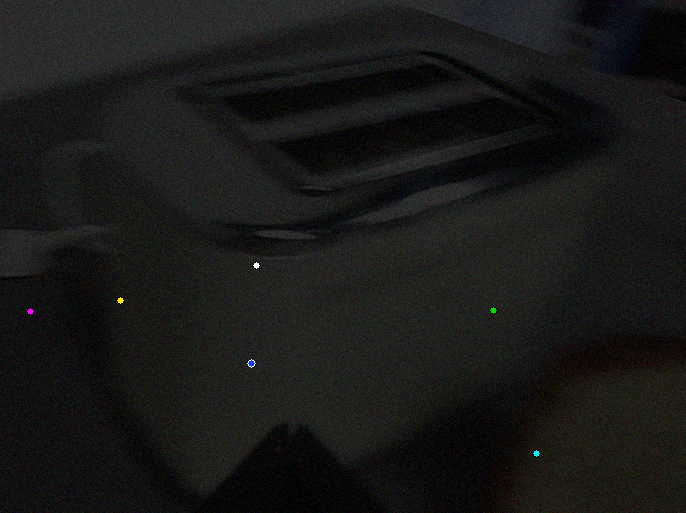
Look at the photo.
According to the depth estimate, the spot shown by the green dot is 0.379 metres from the camera.
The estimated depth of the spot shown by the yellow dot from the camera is 0.361 metres.
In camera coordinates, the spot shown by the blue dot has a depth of 0.297 metres.
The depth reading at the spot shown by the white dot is 0.266 metres.
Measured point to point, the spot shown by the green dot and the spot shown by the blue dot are 0.141 metres apart.
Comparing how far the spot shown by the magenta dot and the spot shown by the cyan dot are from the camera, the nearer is the spot shown by the cyan dot.
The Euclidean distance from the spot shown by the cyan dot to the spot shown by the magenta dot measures 0.340 metres.
